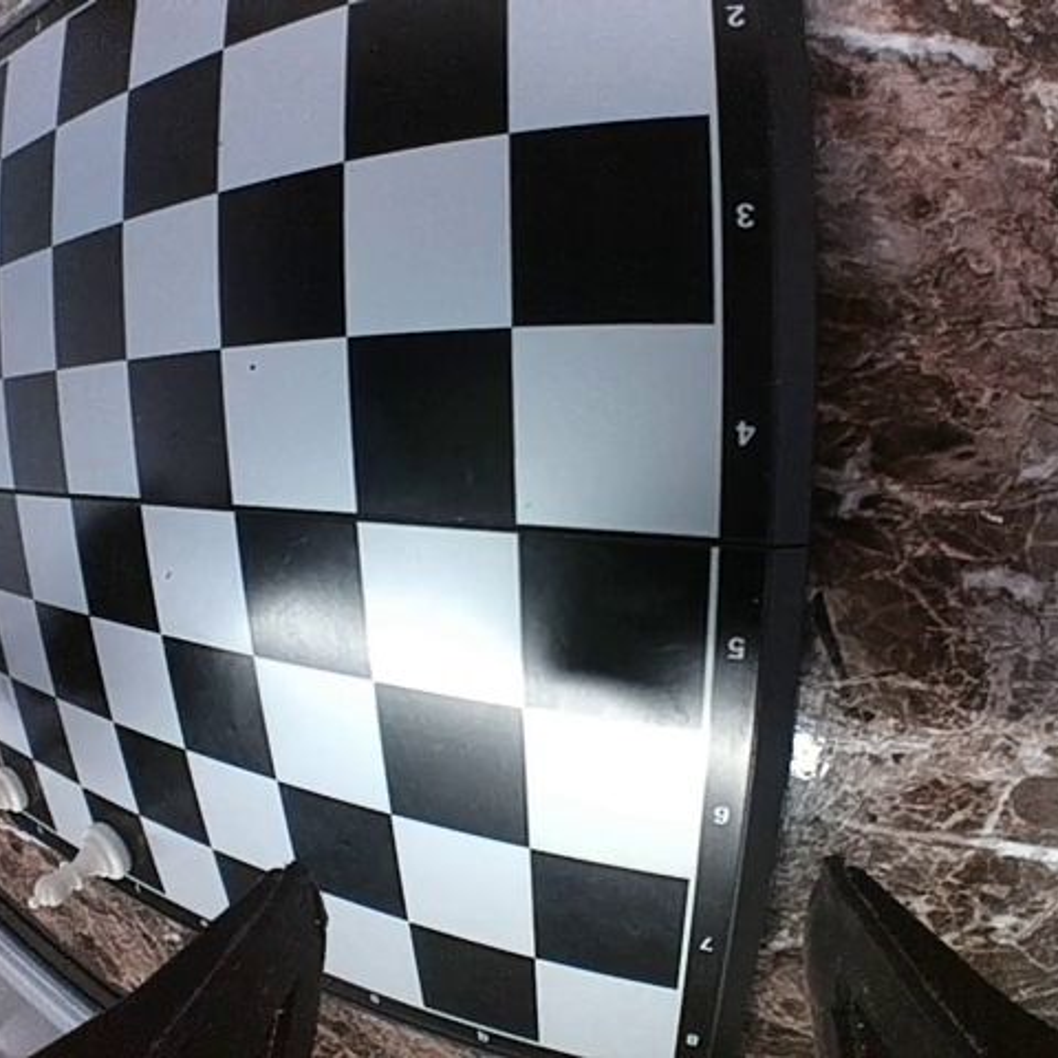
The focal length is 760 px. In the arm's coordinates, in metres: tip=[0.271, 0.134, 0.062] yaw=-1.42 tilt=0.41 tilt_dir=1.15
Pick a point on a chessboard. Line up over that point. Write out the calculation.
Chessboard: pixel (369, 331)
Where the gripper would land: (635, 784)
Gap right in the image ≈ -0.048 m
Gap up in the image ≈ 0.077 m
Image right, in the arm's axes = (cos(yaw), sin(yaw)) = (cos(-1.42), sin(-1.42)) = (0.150, -0.989)
Image up, in the arm's axes = (-sin(yaw), cos(yaw)) = (0.989, 0.150)
Move = gap right · image right + gap up · image up = -0.048 · (0.150, -0.989) + 0.077 · (0.989, 0.150) = (0.069, 0.059) m
Goal = tip + move = (0.271, 0.134) + (0.069, 0.059) = (0.340, 0.193) m
Distance to move = √(0.069² + 0.059²) = 0.091 m
Lined up to begin with (within 0.02 m)? 0.091 ≥ 0.02, so no
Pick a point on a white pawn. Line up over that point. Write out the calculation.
White pawn: pixel (104, 858)
Where the gripper would land: (635, 784)
Gap right in the image ≈ -0.163 m
Gap up in the image ≈ -0.070 m
Image right, in the arm's axes = (cos(yaw), sin(yaw)) = (cos(-1.42), sin(-1.42)) = (0.150, -0.989)
Image up, in the arm's axes = (-sin(yaw), cos(yaw)) = (0.989, 0.150)
Move = gap right · image right + gap up · image up = -0.163 · (0.150, -0.989) + (-0.070) · (0.989, 0.150) = (-0.094, 0.151) m
Goal = tip + move = (0.271, 0.134) + (-0.094, 0.151) = (0.177, 0.285) m
Distance to move = √((-0.094)² + 0.151²) = 0.178 m
Lined up to begin with (within 0.02 m)? 0.178 ≥ 0.02, so no
